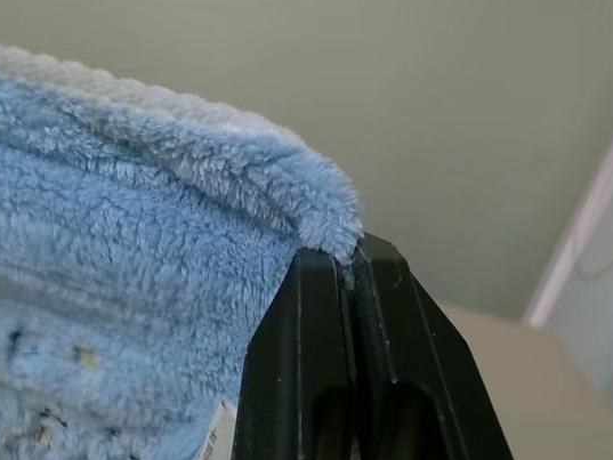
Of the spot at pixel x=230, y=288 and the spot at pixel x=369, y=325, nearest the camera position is the spot at pixel x=369, y=325.
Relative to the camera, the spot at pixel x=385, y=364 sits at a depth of 6.4 cm.
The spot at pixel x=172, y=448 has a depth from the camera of 10.3 cm.
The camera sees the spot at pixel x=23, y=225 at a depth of 9.4 cm.
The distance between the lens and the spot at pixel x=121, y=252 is 9.5 cm.
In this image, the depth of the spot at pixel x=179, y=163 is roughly 9.2 cm.
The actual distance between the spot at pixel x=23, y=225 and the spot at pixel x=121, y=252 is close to 2.2 cm.
